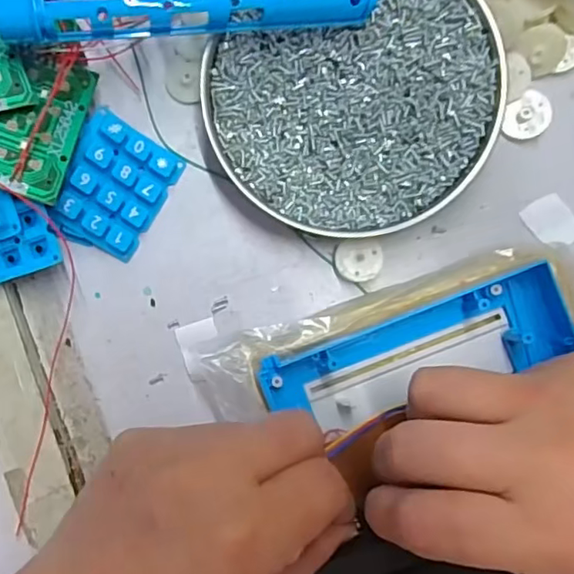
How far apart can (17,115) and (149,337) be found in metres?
0.121

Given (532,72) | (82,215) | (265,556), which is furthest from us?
(532,72)

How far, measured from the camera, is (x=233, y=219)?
29.4 cm

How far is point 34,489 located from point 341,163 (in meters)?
0.220

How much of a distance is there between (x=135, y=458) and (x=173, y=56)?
0.201 metres

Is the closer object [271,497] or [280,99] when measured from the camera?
[271,497]

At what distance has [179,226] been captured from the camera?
29.1cm

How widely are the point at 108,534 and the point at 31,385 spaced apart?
0.113 metres

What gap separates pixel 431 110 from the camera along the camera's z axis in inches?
11.28

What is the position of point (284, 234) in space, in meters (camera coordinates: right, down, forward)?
(-0.003, -0.026, 0.298)

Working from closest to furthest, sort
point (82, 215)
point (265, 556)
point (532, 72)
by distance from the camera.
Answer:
point (265, 556) < point (82, 215) < point (532, 72)

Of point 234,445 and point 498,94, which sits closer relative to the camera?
point 234,445

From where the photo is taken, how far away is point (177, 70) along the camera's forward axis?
0.951ft

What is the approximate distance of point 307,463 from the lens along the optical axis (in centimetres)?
19.5

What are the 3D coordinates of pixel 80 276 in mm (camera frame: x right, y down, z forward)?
(-105, -5, 282)

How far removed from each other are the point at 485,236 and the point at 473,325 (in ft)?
0.180

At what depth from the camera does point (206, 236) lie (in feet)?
0.960

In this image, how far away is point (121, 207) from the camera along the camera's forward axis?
0.906ft

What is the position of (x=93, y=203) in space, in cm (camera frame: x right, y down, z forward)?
(-9.3, -4.0, 26.9)

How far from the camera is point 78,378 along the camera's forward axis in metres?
0.281

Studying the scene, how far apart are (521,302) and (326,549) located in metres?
0.137

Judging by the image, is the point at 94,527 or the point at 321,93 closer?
the point at 94,527

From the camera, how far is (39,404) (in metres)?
0.266
